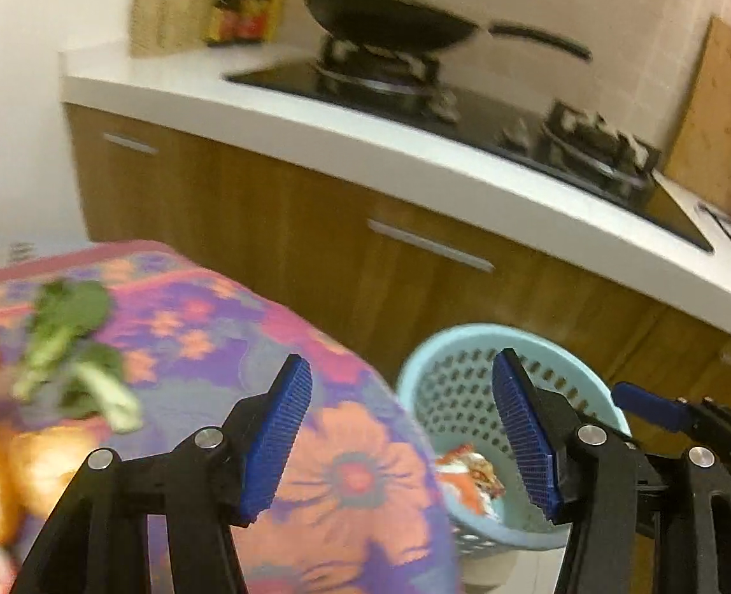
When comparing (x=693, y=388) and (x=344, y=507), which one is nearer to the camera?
(x=344, y=507)

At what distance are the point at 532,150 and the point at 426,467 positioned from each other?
0.41 metres

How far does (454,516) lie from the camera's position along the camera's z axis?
0.886 feet

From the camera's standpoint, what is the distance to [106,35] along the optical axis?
0.50 meters

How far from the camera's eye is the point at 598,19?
1.944ft

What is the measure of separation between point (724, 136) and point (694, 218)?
37.3cm

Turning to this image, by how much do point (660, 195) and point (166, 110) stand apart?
75.3 cm

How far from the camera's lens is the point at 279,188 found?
1.504 ft

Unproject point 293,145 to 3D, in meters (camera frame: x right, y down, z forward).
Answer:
(-0.081, -0.163, 0.401)

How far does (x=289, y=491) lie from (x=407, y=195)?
29.6 cm

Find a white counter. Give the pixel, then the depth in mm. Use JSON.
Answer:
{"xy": [405, 154], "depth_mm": 365}

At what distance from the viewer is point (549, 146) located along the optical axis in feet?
1.69

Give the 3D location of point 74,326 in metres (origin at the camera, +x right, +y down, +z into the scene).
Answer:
(-0.228, 0.028, 0.243)

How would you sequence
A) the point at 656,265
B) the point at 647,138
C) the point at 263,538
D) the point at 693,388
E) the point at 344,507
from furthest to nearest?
the point at 647,138 → the point at 693,388 → the point at 656,265 → the point at 344,507 → the point at 263,538

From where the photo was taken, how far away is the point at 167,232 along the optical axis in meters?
0.59

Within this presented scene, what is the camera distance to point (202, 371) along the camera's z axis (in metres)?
0.27

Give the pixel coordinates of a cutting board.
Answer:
[730, 116]

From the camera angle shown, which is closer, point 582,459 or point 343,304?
point 582,459

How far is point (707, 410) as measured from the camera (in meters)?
0.16
